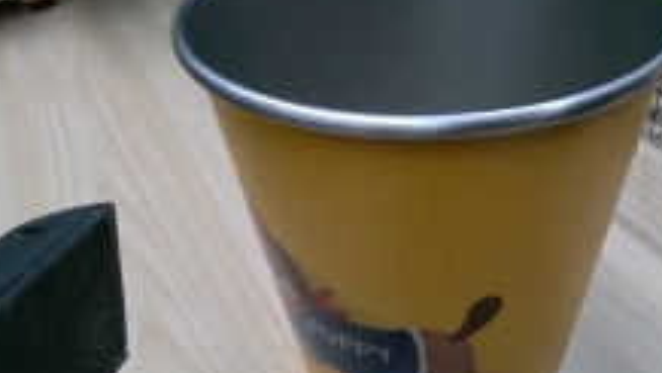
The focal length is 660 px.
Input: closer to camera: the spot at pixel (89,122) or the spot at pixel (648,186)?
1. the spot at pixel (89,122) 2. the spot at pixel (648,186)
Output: 2
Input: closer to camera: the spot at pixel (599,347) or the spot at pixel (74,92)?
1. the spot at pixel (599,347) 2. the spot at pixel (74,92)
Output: 1
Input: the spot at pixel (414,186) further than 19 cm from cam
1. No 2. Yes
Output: 1
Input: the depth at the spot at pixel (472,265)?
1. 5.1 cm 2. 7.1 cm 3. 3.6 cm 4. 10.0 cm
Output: 4
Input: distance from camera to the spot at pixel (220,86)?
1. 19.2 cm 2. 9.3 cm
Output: 2
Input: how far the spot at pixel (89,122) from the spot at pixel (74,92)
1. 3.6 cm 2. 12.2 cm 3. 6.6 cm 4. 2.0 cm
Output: 1
